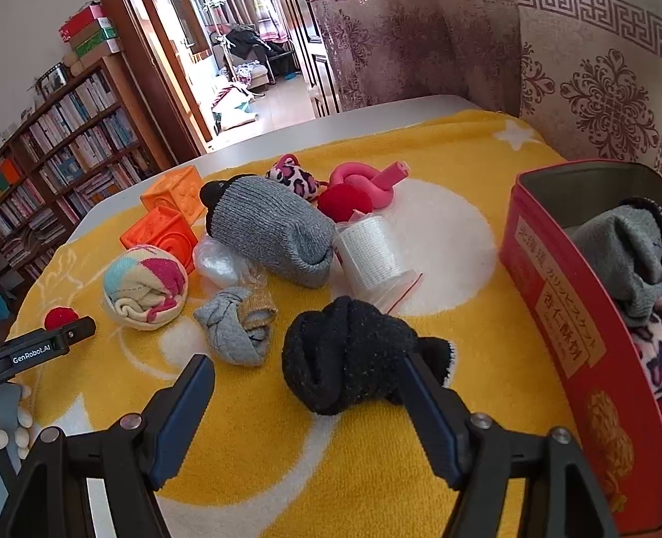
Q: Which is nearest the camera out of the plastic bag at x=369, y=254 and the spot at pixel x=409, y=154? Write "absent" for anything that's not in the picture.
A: plastic bag at x=369, y=254
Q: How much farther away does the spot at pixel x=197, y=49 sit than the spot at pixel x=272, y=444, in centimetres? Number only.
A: 287.4
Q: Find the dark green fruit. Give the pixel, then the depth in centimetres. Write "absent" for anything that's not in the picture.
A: absent
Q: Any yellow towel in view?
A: yes
